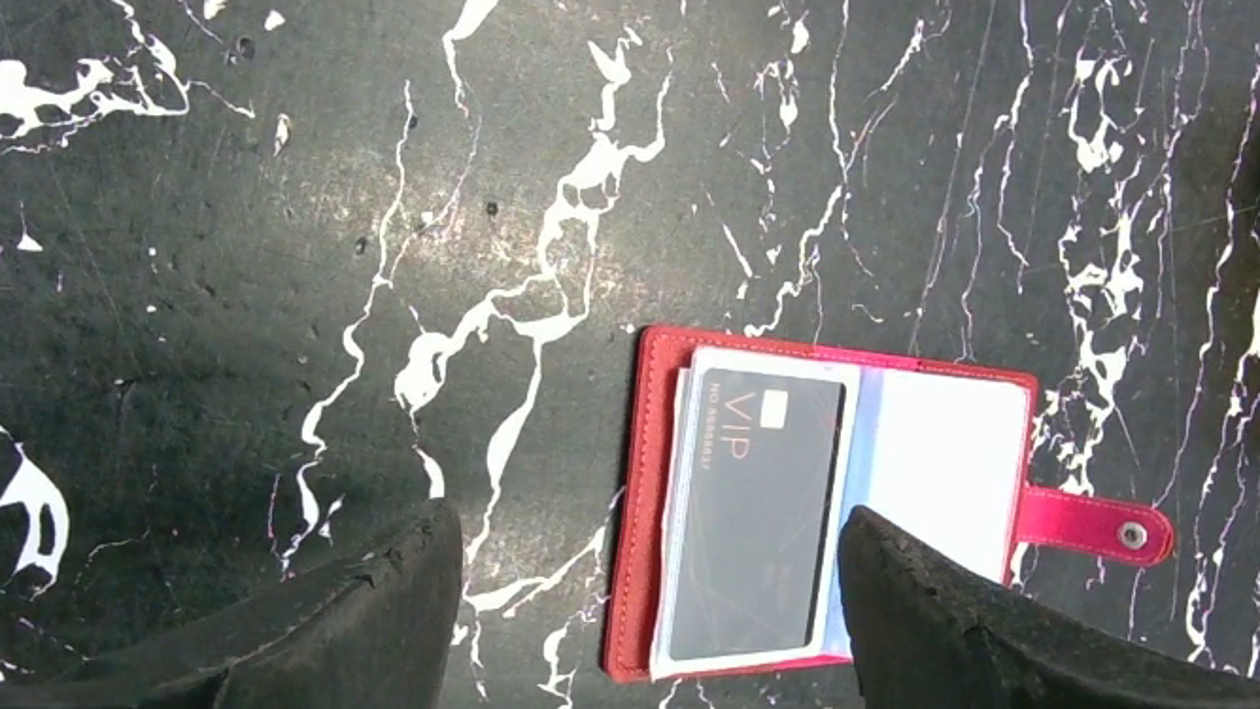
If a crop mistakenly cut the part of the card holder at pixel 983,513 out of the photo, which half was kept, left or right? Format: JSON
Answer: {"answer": "left"}
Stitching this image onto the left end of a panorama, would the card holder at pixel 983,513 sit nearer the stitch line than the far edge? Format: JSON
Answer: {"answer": "yes"}
